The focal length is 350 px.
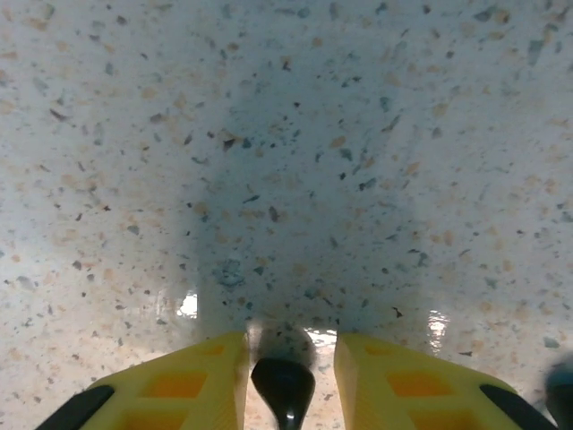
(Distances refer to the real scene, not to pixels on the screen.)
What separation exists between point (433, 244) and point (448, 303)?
1.6cm

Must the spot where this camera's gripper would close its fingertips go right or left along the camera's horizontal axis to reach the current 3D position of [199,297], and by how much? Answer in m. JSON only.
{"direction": "left", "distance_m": 0.024}

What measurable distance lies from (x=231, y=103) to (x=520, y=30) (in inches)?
2.29

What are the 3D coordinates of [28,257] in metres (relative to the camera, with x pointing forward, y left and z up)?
(0.091, 0.068, -0.010)

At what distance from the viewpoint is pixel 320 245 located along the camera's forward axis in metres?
0.083

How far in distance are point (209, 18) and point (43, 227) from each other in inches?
2.58

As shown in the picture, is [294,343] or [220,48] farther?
[294,343]

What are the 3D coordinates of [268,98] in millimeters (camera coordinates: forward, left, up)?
(74, 4, 25)

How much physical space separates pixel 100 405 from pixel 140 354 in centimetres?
4.2

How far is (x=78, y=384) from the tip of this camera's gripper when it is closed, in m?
0.067

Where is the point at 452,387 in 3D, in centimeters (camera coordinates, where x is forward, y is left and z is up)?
(6.2, -3.0, -3.0)

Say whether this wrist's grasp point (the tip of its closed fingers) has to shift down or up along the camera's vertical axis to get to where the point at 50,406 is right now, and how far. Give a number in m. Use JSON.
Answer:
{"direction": "down", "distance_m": 0.023}

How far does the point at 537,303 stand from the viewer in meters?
0.083

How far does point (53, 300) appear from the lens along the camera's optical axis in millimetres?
95

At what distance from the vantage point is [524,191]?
7.5 cm

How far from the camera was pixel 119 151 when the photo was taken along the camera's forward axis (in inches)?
3.16

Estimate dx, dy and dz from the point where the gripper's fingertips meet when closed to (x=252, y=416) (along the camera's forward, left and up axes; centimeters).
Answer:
(0.9, 1.2, -2.3)

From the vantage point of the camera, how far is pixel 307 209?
3.17 inches

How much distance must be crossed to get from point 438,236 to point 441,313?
0.021 meters

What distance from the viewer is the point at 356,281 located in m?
0.085

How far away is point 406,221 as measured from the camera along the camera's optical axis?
3.13 inches

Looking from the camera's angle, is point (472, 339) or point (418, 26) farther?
point (472, 339)

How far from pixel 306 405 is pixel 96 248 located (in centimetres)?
6.6

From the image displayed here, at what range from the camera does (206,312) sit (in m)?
0.092
